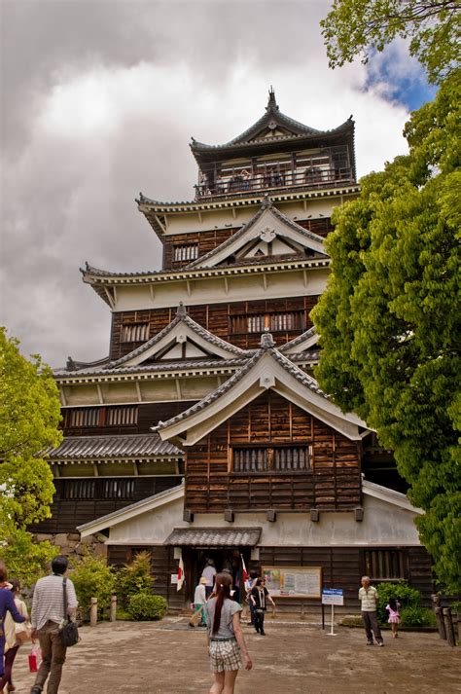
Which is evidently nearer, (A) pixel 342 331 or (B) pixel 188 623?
(A) pixel 342 331

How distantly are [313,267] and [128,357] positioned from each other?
350 inches

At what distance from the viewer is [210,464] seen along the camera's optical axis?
18.3 m

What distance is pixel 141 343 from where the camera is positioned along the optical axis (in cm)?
2691

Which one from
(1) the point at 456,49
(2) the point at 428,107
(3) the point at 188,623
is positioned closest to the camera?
(1) the point at 456,49

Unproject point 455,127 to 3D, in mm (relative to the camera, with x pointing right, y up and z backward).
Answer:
(3581, 3481, -9047)

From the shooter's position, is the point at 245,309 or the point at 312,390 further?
the point at 245,309

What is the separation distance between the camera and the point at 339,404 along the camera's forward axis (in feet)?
37.2

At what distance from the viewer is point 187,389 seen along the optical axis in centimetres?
2355

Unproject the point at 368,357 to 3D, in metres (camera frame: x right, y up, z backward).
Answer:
(2.41, -0.19, -9.97)

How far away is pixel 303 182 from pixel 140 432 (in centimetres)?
1562

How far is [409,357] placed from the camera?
32.0 feet

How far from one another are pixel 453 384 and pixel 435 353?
59 cm

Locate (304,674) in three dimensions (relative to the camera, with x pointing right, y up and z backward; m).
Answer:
(1.22, -5.35, -9.31)

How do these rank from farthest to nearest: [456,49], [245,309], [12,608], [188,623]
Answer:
1. [245,309]
2. [188,623]
3. [456,49]
4. [12,608]

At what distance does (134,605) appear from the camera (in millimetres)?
16688

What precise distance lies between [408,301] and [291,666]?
6599 mm

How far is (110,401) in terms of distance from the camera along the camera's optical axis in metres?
24.3

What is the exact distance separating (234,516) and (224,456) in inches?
73.1

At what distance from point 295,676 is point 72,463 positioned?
1535 centimetres

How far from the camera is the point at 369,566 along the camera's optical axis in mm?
16703

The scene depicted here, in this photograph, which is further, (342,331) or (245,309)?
(245,309)

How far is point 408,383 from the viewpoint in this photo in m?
9.72
